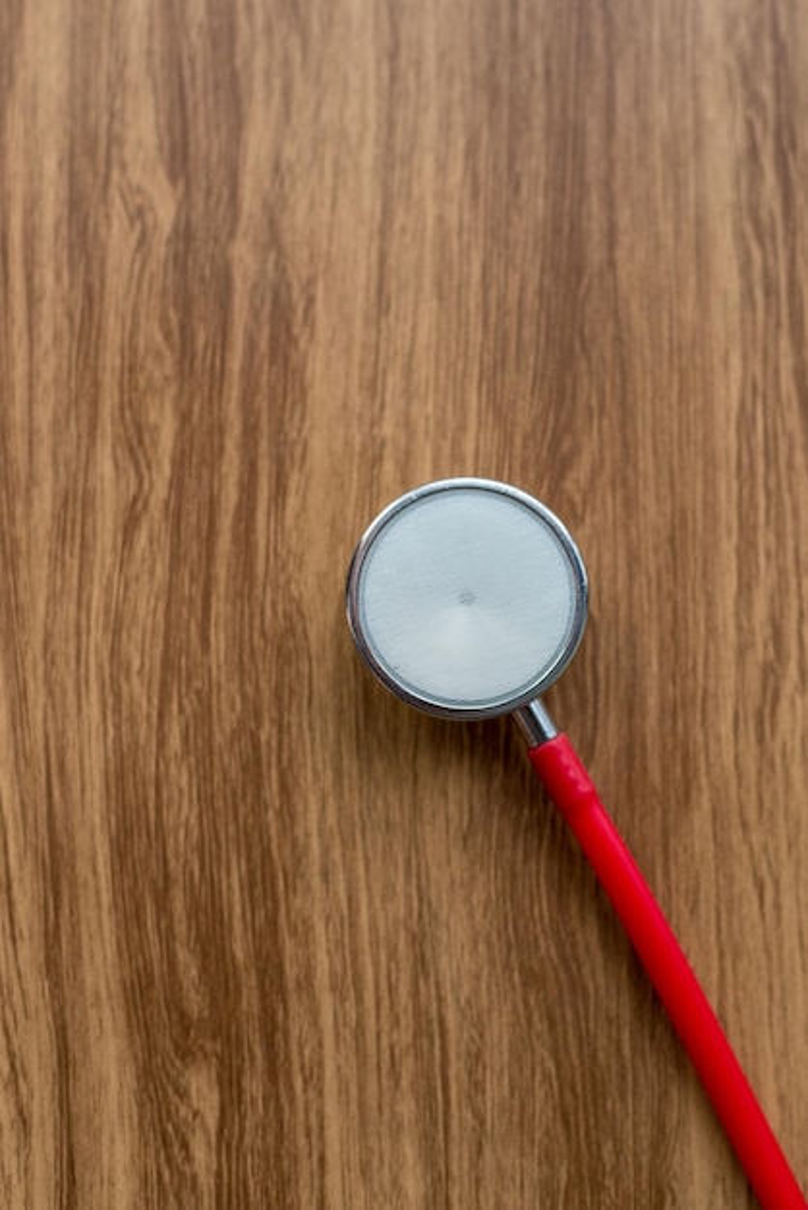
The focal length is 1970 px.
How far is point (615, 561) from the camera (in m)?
0.383
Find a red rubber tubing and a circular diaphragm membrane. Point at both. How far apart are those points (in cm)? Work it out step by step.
Red rubber tubing: pixel (667, 975), depth ≈ 36.9 cm
Circular diaphragm membrane: pixel (466, 598), depth ≈ 36.5 cm
Gap in the image plane ≈ 8.0 cm
Depth gap = 36.9 - 36.5 = 0.4 cm
Distance = sqrt(gap in the image plane^2 + depth gap^2) = sqrt(8.0^2 + 0.4^2) = 8.0 cm
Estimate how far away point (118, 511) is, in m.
0.381
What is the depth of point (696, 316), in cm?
38.7
